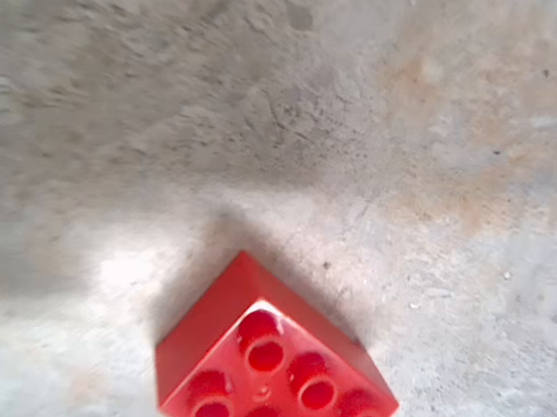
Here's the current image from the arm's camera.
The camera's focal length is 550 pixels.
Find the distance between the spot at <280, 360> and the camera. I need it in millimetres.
roughly 117 millimetres

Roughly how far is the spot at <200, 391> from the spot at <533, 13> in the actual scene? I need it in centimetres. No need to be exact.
roughly 10 centimetres

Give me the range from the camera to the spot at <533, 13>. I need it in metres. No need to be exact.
roughly 0.12 metres

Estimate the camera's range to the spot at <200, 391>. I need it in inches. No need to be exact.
roughly 4 inches

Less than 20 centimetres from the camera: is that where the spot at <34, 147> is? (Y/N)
Y

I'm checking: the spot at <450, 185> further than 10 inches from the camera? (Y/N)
N

